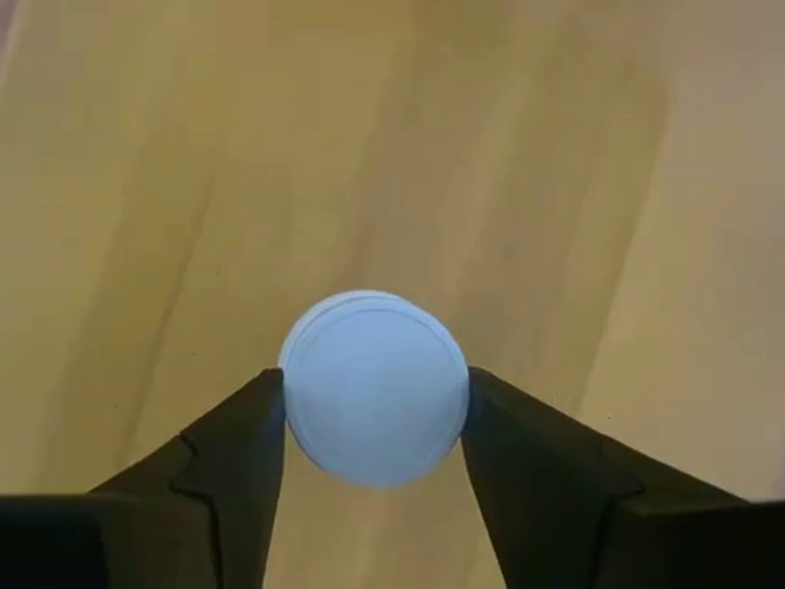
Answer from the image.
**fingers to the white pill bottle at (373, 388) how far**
Around 0.009 m, I'd say.

